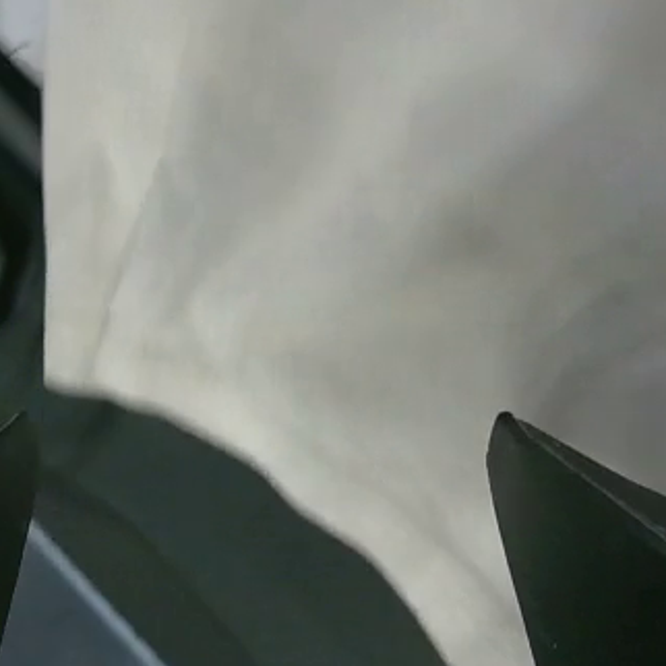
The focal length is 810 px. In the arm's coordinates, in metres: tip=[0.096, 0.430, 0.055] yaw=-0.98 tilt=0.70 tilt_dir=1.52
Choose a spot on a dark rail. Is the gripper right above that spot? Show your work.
Dark rail: pixel (236, 654)
Spot straight below the gripper: (370, 344)
Offset right in the picture ≈ -0.040 m
Offset up in the picture ≈ -0.124 m
Picture right, in the arm's axes = (cos(yaw), sin(yaw)) = (cos(-0.98), sin(-0.98)) = (0.557, -0.830)
Picture up, in the arm's axes = (-sin(yaw), cos(yaw)) = (0.830, 0.557)
Move = offset right × picture right + offset up × picture up = -0.040 × (0.557, -0.830) + (-0.124) × (0.830, 0.557) = (-0.125, -0.036) m
Goal = tip + move = (0.096, 0.430) + (-0.125, -0.036) = (-0.029, 0.394) m
Distance to move = √((-0.125)² + (-0.036)²) = 0.130 m
Lined up (within 0.02 m)? 0.130 ≥ 0.02, so no
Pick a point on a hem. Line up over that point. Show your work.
Hem: pixel (311, 485)
Spot straight below the gripper: (370, 344)
Offset right in the picture ≈ -0.014 m
Offset up in the picture ≈ -0.044 m
Picture right, in the arm's axes = (cos(yaw), sin(yaw)) = (cos(-0.98), sin(-0.98)) = (0.557, -0.830)
Picture up, in the arm's axes = (-sin(yaw), cos(yaw)) = (0.830, 0.557)
Move = offset right × picture right + offset up × picture up = -0.014 × (0.557, -0.830) + (-0.044) × (0.830, 0.557) = (-0.044, -0.013) m
Goal = tip + move = (0.096, 0.430) + (-0.044, -0.013) = (0.052, 0.417) m
Distance to move = √((-0.044)² + (-0.013)²) = 0.046 m
Already lined up (within 0.02 m)? 0.046 ≥ 0.02, so no
